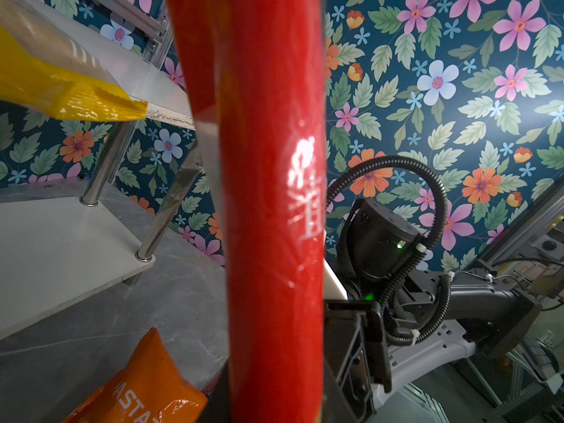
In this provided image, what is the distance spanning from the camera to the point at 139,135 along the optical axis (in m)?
0.713

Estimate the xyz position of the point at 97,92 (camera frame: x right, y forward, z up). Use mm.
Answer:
(-104, 133, 63)

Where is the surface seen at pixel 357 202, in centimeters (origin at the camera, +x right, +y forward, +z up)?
(7.6, 23.9, 0.8)

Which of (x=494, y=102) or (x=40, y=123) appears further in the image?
(x=494, y=102)

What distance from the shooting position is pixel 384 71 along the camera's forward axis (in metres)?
0.580

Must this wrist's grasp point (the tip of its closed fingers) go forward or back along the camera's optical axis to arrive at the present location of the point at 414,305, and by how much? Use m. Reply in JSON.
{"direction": "forward", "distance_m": 0.174}

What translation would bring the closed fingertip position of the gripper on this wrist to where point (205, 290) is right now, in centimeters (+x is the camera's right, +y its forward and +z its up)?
(-19.6, 50.6, -13.8)

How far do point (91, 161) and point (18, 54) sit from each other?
715mm

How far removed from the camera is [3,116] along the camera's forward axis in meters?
0.423

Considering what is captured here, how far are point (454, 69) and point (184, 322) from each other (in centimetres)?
81.3

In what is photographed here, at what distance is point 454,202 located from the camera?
0.645 meters

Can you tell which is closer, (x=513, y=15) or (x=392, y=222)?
(x=392, y=222)

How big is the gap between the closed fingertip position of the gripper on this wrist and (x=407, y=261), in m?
0.168

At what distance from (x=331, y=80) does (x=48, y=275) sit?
0.664m

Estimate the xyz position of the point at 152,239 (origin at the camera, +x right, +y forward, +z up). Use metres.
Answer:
(-0.246, 0.447, -0.049)

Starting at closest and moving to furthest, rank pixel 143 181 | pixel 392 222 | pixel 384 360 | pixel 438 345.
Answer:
1. pixel 384 360
2. pixel 392 222
3. pixel 438 345
4. pixel 143 181

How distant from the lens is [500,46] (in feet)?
1.763

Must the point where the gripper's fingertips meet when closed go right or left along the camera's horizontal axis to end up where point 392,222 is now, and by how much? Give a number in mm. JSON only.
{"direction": "right", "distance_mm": 101}

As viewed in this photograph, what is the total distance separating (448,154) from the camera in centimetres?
61.3

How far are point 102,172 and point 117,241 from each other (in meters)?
0.132

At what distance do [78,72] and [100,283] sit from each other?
0.355 metres

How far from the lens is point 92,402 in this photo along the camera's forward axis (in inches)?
11.10

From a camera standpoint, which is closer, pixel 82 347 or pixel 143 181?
pixel 82 347

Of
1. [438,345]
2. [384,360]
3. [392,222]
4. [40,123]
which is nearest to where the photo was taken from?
[384,360]

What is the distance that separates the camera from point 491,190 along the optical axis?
623mm

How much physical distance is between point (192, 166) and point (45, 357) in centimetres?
32.3

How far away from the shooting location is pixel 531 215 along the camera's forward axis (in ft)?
2.011
